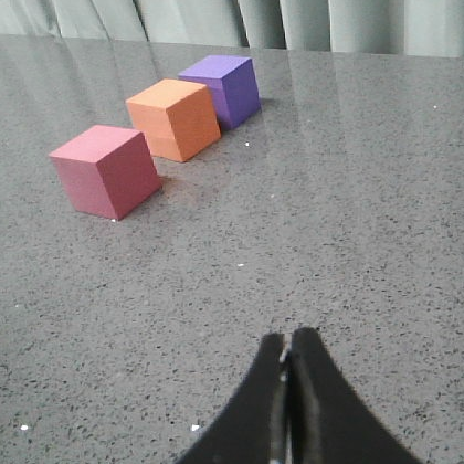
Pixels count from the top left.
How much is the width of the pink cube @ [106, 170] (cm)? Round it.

About 8 centimeters.

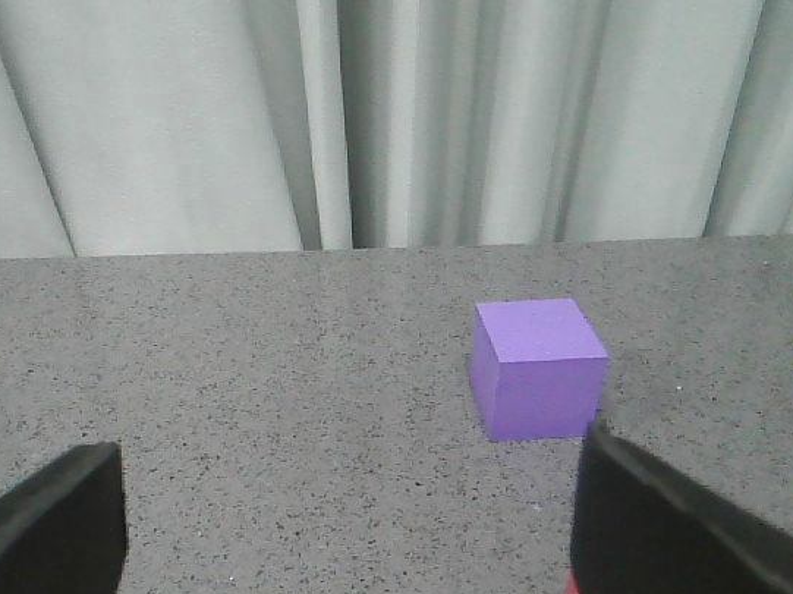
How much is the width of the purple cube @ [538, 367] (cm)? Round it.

About 8 centimeters.

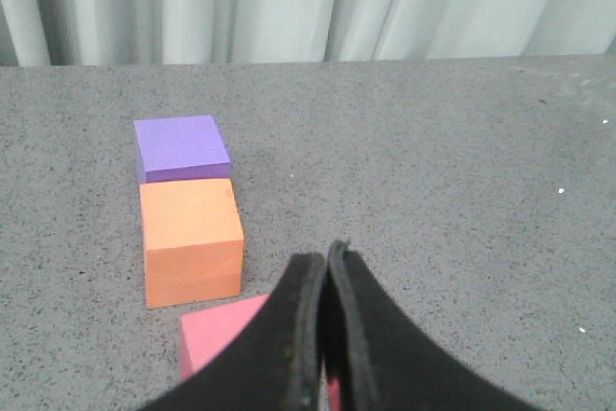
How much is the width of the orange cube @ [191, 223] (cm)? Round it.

About 6 centimeters.

